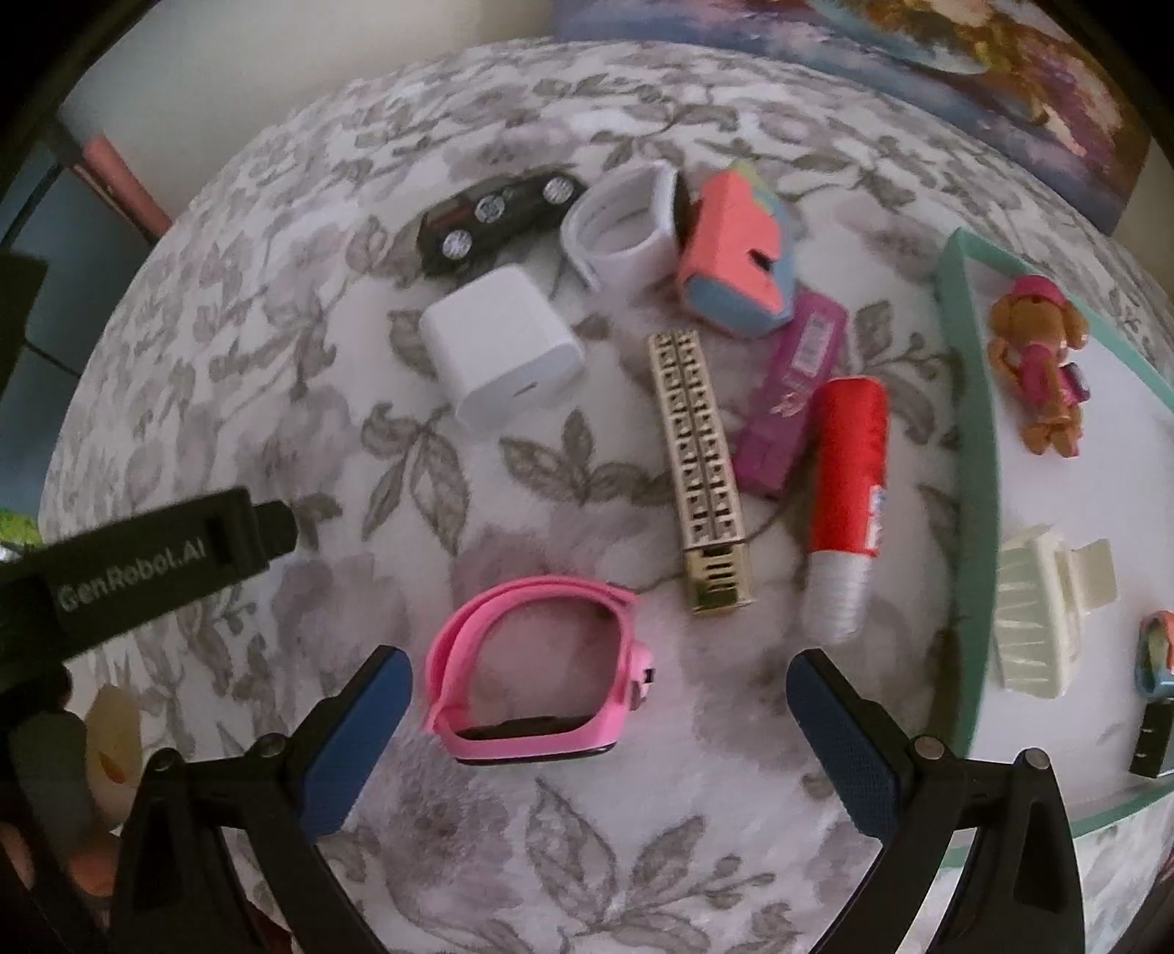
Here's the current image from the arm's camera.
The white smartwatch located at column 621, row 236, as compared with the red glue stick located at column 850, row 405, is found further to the left in the image.
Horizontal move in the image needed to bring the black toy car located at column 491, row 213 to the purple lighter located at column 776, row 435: right.
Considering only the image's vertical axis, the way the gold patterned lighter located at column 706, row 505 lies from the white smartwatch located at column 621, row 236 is down.
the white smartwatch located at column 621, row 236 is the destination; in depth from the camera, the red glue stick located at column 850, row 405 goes farther
